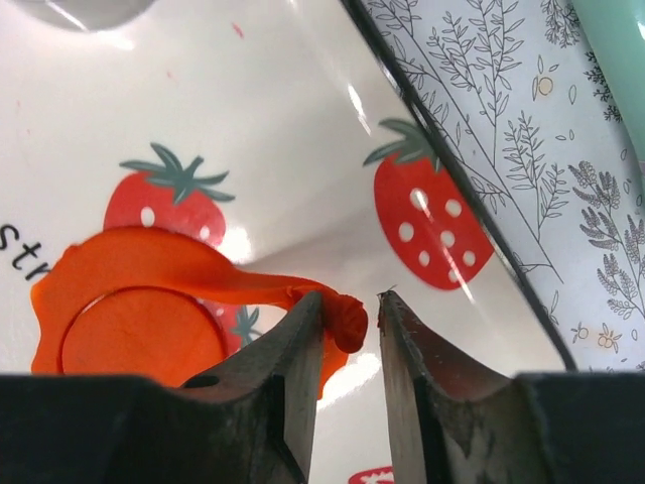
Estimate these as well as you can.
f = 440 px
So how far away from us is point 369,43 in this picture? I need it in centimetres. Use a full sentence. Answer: From the lens, point 369,43 is about 17.8 centimetres away.
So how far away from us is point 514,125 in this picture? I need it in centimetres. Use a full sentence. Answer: From the lens, point 514,125 is about 19.0 centimetres away.
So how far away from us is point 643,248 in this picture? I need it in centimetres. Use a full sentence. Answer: From the lens, point 643,248 is about 20.6 centimetres away.
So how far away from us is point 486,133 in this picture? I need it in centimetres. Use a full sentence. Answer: From the lens, point 486,133 is about 18.9 centimetres away.
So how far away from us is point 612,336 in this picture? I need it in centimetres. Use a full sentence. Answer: From the lens, point 612,336 is about 21.3 centimetres away.
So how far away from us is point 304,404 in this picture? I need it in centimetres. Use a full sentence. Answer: From the lens, point 304,404 is about 9.8 centimetres away.
